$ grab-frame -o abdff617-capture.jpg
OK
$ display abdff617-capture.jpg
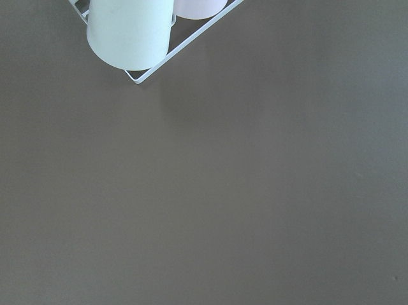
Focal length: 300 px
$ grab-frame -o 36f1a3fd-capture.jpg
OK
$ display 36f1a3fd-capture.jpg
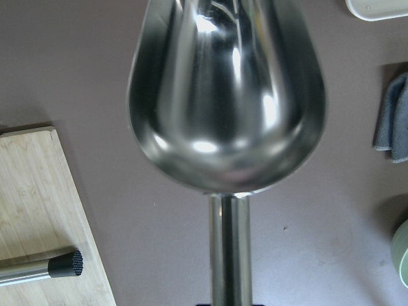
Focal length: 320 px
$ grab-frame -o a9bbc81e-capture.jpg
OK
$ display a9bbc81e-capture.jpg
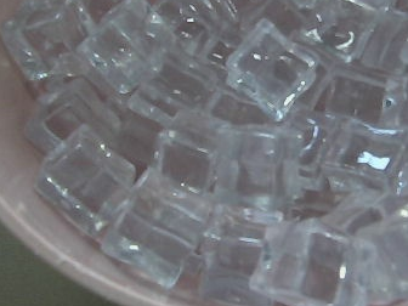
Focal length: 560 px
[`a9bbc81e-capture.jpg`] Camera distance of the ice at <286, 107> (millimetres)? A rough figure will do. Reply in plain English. That's 190 millimetres.
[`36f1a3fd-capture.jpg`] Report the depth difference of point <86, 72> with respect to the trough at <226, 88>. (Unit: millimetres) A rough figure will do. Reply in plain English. Point <86, 72> sits 223 millimetres further back.
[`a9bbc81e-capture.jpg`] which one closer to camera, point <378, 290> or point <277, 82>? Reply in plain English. Point <378, 290> sits closer.
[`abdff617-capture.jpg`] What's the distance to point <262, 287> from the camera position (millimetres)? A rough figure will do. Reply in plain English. It's about 363 millimetres away.
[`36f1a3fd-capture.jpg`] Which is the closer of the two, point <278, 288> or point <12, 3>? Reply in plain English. The closer one is point <12, 3>.
